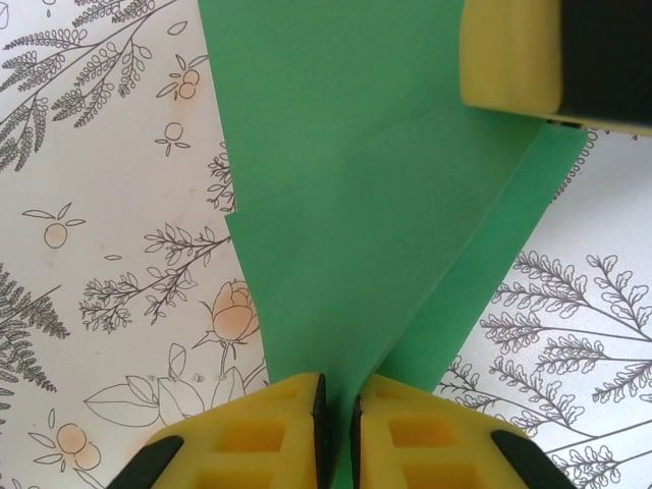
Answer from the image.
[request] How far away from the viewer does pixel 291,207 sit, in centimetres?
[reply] 11.1 centimetres
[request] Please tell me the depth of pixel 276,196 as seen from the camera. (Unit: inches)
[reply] 4.4 inches
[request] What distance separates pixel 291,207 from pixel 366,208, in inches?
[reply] 0.8 inches
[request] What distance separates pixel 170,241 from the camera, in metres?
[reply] 0.121 metres
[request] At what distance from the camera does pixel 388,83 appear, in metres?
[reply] 0.107 metres
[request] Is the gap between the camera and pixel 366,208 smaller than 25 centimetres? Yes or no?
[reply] yes
